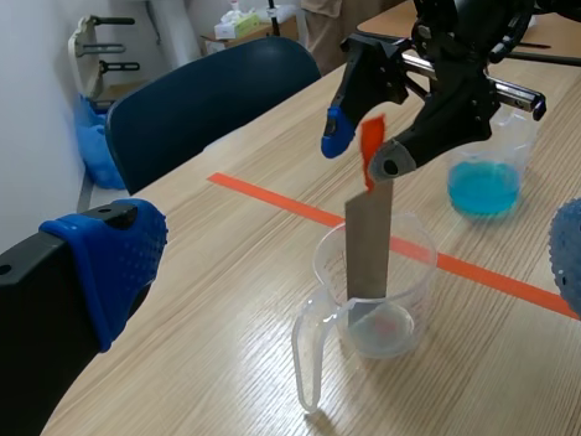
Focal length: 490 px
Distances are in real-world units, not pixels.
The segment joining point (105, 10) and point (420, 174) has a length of 249.4 centimetres.
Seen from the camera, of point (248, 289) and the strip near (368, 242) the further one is point (248, 289).
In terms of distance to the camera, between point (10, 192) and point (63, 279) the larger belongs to point (10, 192).
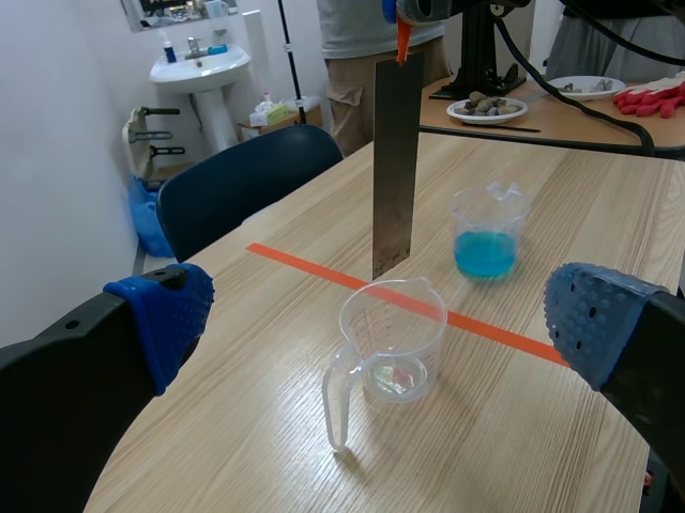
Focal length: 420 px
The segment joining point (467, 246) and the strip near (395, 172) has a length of 27.4 centimetres.
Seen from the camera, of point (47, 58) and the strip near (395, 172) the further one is point (47, 58).
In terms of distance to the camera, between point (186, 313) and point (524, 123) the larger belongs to point (524, 123).
